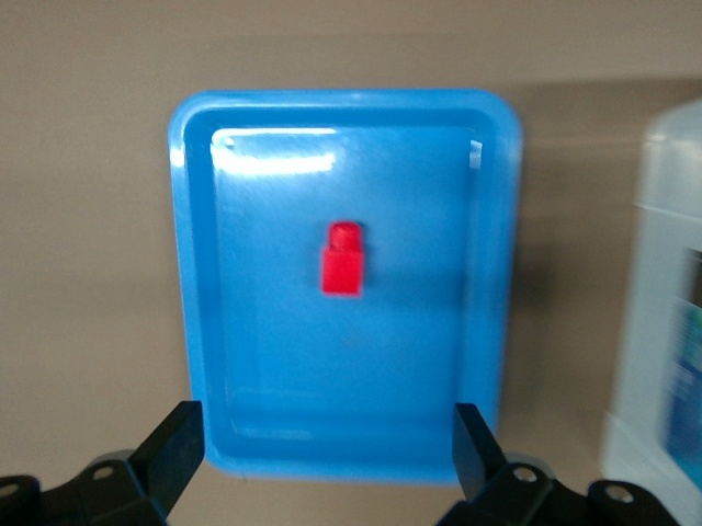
Claim one says the small red block located at (342, 260) is the smaller object; claim two says the blue tray located at (264, 351) is the smaller object. Which is right, claim one or claim two?
1) claim two
2) claim one
Answer:
2
If the small red block located at (342, 260) were used as a stand-in for the size of the blue tray located at (264, 351), would that overestimate or underestimate the size of the blue tray located at (264, 351)?
1) overestimate
2) underestimate
Answer:
2
